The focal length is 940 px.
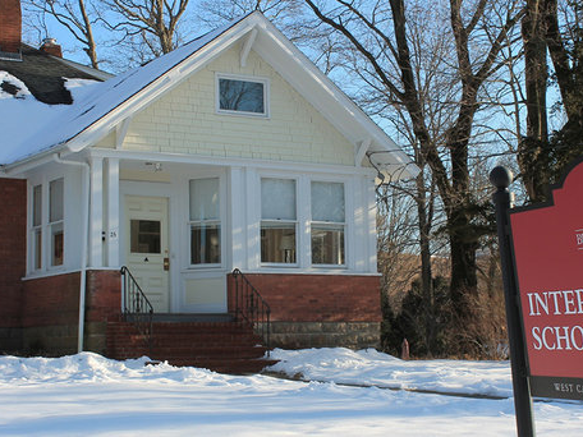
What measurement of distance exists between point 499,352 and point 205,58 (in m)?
8.55

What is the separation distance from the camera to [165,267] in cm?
1686

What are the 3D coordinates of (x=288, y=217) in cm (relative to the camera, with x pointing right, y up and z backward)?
(-6, 1, -1661)

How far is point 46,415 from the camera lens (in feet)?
25.4

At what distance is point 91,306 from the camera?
48.3 feet

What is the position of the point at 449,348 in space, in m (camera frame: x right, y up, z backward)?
(3.75, -3.08, -22.24)

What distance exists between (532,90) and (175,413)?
14.6 m

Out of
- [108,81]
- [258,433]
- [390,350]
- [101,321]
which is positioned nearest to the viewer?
[258,433]

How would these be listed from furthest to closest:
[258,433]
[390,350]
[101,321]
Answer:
[390,350], [101,321], [258,433]

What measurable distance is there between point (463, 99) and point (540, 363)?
55.7ft

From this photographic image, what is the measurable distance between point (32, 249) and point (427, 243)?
11.0 m

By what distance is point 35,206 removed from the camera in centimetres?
1685

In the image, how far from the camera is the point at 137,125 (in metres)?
15.5

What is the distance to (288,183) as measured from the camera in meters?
16.7

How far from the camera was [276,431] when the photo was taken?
715cm

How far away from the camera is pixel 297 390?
395 inches

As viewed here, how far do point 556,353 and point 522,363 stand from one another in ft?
0.84

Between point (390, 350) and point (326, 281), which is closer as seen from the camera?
point (326, 281)

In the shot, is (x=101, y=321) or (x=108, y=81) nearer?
(x=101, y=321)

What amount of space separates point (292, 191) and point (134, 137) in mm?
2996

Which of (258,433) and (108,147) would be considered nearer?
(258,433)

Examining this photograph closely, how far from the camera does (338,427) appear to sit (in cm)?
746

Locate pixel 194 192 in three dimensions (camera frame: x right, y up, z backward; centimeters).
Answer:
(-172, 47, -1672)
